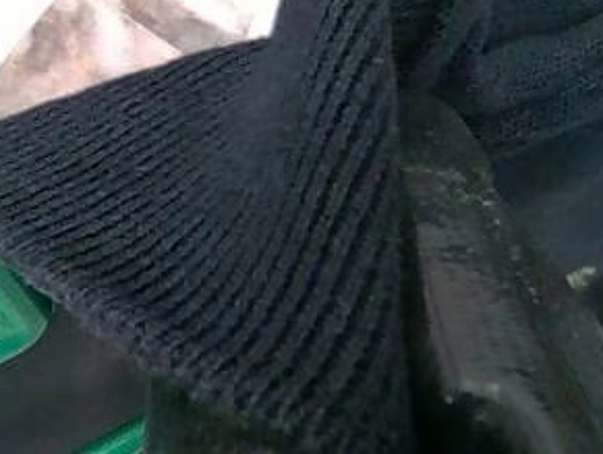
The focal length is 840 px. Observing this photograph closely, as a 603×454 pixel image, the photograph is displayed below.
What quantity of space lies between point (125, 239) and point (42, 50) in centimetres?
107.2

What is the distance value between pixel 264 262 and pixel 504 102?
47mm

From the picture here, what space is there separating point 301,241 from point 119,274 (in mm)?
15

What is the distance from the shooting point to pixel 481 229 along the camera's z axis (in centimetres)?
6.7

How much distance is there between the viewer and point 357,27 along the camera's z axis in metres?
0.073

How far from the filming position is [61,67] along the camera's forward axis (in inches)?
41.31

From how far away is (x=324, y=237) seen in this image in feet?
0.206

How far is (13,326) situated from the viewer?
0.115m

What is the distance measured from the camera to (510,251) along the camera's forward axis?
67mm

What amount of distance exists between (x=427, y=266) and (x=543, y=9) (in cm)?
4.7

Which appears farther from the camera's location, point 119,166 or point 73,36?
point 73,36

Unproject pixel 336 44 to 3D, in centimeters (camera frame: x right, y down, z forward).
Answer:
(0.3, -1.6, 7.3)

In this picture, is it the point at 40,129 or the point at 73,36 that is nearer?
the point at 40,129

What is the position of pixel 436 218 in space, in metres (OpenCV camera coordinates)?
(0.010, -0.001, 0.067)

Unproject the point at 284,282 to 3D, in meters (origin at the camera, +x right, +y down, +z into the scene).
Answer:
(-0.001, 0.004, 0.061)

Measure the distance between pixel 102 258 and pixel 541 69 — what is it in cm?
5.8

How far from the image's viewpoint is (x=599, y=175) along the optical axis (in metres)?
0.122

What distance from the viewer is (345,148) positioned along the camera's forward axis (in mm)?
67

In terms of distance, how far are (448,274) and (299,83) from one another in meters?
0.022

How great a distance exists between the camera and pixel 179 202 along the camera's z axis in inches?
2.77

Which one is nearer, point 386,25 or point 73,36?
point 386,25
